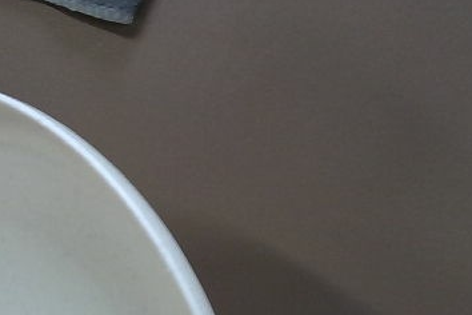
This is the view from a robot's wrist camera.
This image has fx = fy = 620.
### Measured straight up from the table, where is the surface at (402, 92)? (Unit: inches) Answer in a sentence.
Relative to the table, the height of the surface at (402, 92) is 0.0 inches.

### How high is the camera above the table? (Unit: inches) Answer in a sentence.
The lens's height over the table is 10.1 inches.

